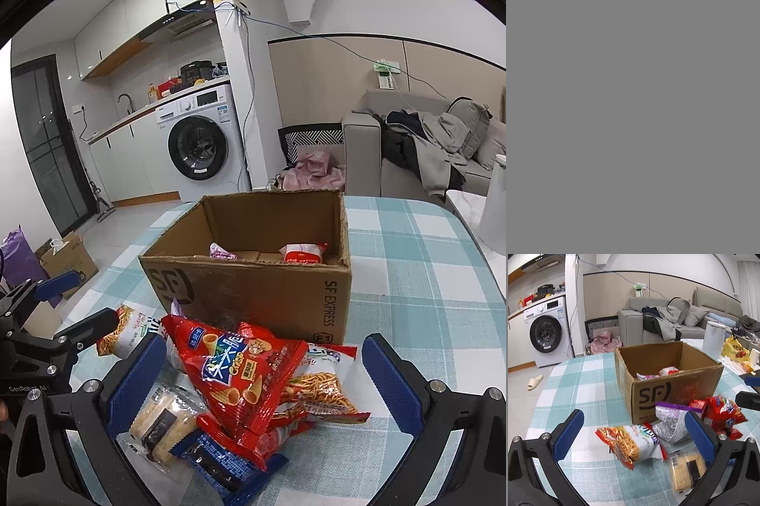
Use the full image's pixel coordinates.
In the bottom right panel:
Find the depth of the white noodle-stick bag at x=631, y=442. Answer: The white noodle-stick bag at x=631, y=442 has a depth from the camera of 173 millimetres.
What's the depth of the surface at x=590, y=359 in this frame? Answer: The surface at x=590, y=359 has a depth from the camera of 566 millimetres.
What's the distance to the table at x=590, y=378 from the camera position? Answer: The table at x=590, y=378 is at a depth of 441 millimetres.
